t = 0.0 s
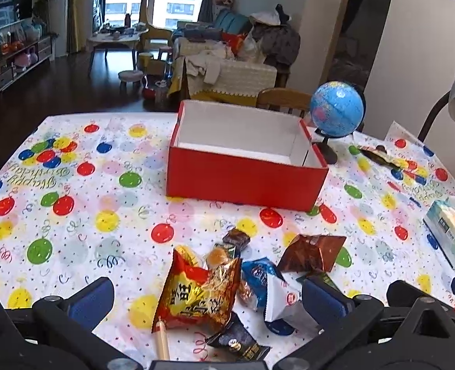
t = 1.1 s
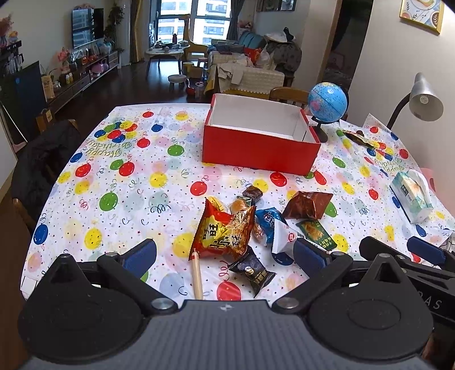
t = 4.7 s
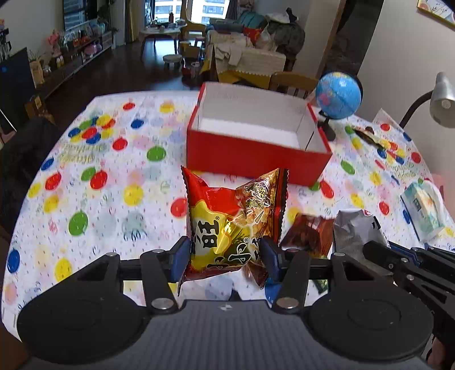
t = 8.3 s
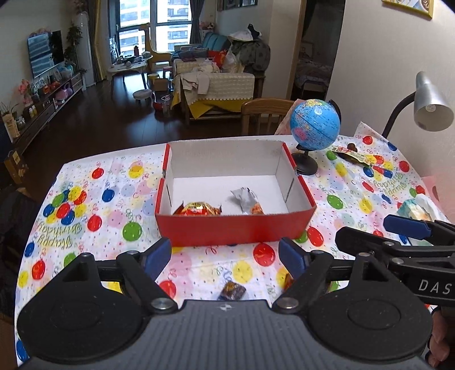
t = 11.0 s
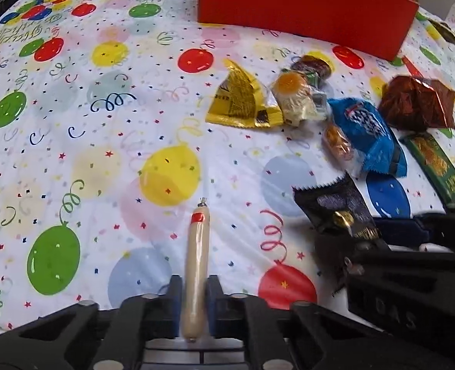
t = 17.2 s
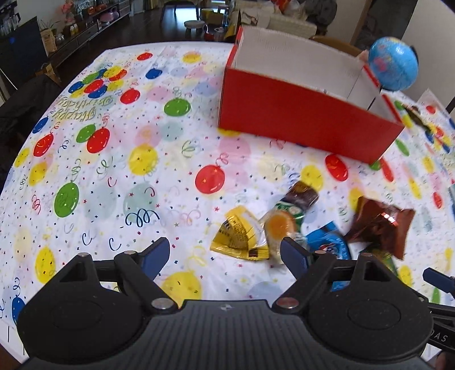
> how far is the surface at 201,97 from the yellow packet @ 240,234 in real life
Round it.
26cm
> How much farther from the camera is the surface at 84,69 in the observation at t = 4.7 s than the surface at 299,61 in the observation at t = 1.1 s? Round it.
61cm
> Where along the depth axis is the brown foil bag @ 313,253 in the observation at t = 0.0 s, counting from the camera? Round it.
41cm
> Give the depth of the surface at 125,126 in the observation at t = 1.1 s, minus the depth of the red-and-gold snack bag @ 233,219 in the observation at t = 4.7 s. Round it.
48cm
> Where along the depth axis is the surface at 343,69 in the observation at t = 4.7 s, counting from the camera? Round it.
279cm
